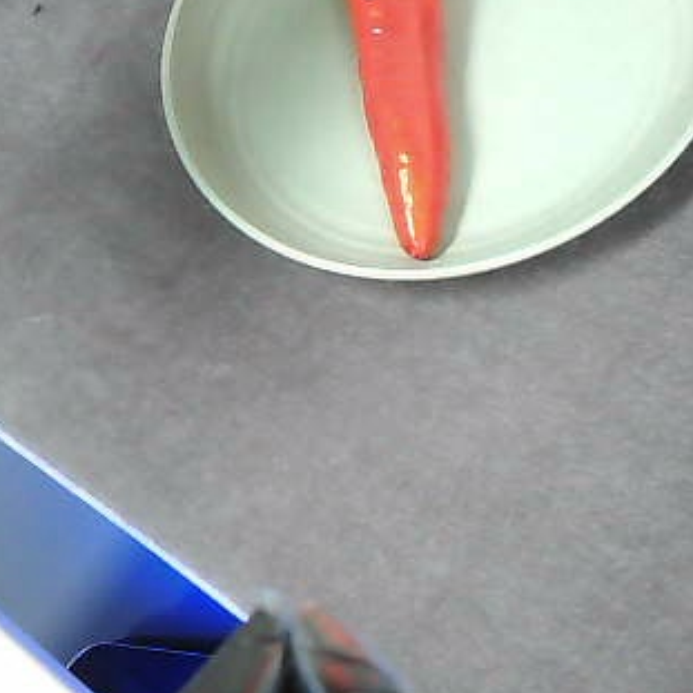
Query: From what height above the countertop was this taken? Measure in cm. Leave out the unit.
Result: 31
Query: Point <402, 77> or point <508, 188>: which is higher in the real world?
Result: point <402, 77>
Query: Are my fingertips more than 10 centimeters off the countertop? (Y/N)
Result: Y.
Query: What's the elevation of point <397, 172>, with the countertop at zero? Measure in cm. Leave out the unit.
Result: 2
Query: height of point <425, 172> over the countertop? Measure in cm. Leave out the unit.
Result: 2
